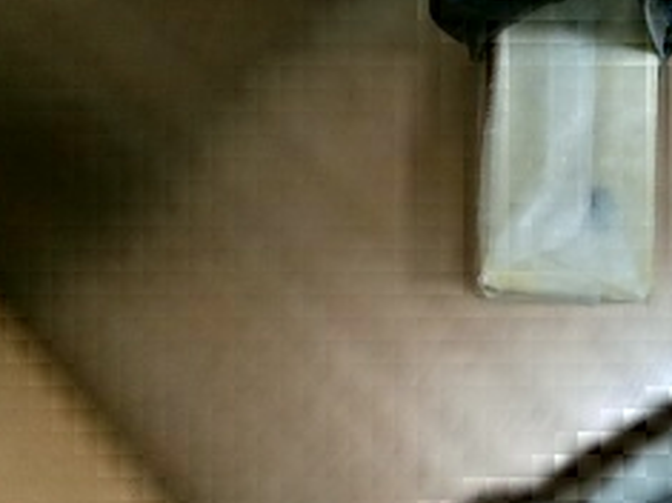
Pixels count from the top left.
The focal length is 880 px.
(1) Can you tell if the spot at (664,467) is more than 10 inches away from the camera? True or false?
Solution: False
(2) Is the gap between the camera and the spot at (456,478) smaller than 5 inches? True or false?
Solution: False
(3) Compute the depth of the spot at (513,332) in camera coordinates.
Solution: ~7.4 inches
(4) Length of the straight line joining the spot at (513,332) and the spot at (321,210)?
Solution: ~1.9 inches
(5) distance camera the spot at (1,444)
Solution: ~3.9 inches
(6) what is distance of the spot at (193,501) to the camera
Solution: ~7.5 inches
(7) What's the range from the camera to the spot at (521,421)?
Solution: ~7.3 inches
